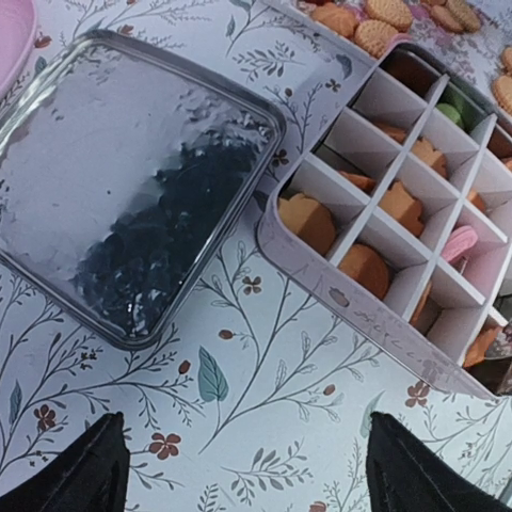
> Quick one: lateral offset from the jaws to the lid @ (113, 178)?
Left 9 centimeters.
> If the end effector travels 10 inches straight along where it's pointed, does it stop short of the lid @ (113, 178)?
No.
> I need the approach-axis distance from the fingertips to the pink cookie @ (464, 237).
Approx. 11 centimeters.
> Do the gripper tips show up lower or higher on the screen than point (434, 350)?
Lower.
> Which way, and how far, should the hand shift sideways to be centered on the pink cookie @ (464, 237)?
Right 13 centimeters.
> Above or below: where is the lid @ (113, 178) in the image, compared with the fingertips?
Above.
